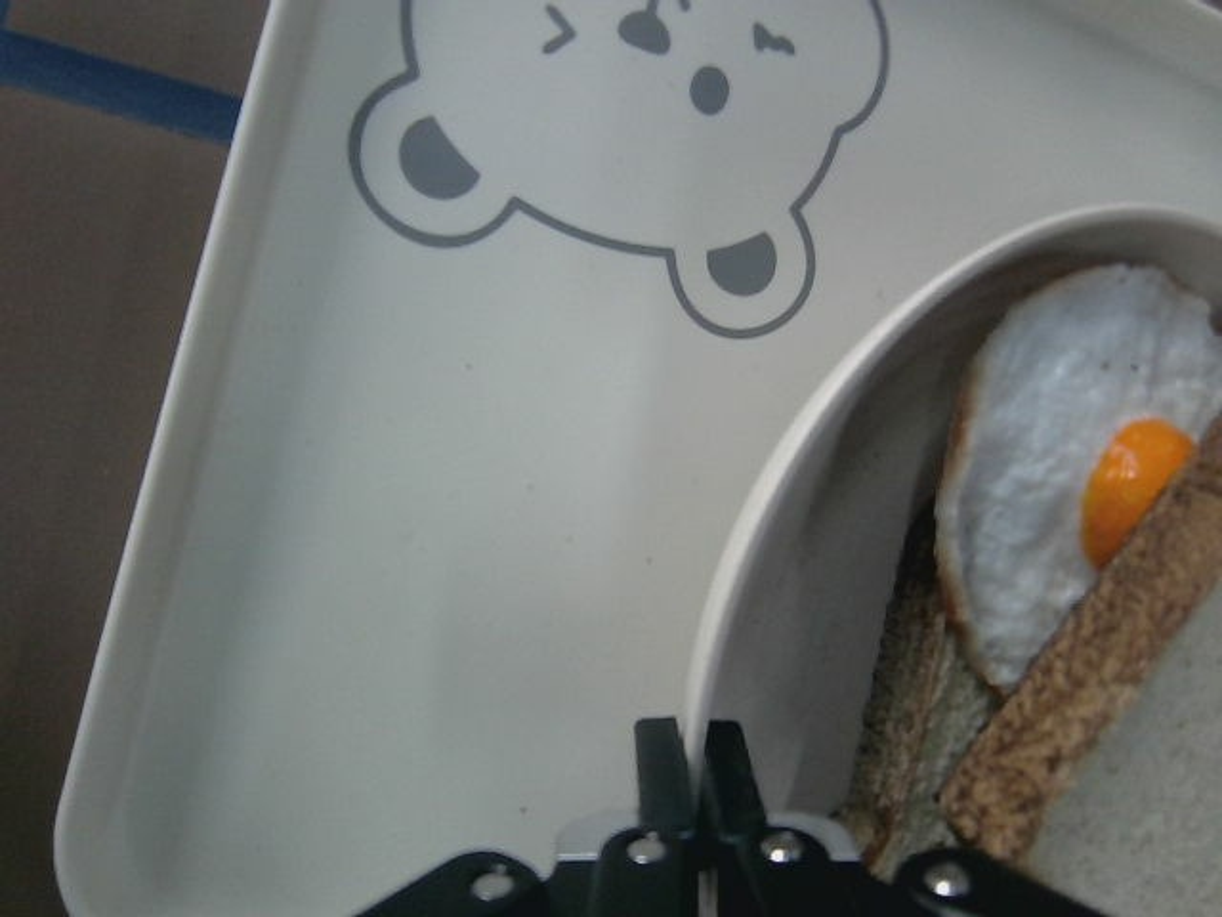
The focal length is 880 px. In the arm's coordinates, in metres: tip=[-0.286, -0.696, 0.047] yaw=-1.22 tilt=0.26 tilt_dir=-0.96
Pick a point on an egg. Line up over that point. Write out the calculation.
Egg: at (1093, 390)
Where the gripper would land: (621, 705)
Offset right in the picture ≈ 0.080 m
Offset up in the picture ≈ 0.070 m
Picture right, in the arm's axes = (cos(yaw), sin(yaw)) = (cos(-1.22), sin(-1.22)) = (0.344, -0.939)
Picture up, in the arm's axes = (-sin(yaw), cos(yaw)) = (0.939, 0.344)
Move = offset right · picture right + offset up · picture up = 0.080 · (0.344, -0.939) + 0.070 · (0.939, 0.344) = (0.093, -0.051) m
Goal = tip + move = (-0.286, -0.696) + (0.093, -0.051) = (-0.193, -0.747) m
Length of the move = √(0.093² + (-0.051)²) = 0.106 m
Lined up before moving (within 0.02 m)? 0.106 ≥ 0.02, so no
